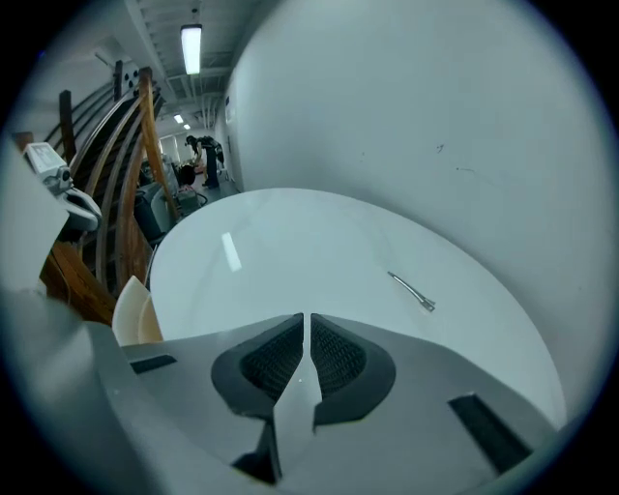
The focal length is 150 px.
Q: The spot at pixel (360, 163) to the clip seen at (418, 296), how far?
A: 469 millimeters
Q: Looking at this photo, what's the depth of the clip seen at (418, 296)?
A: 187 millimeters
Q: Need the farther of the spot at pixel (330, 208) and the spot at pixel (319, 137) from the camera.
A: The spot at pixel (319, 137)
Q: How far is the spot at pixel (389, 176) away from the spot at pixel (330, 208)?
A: 219 millimeters
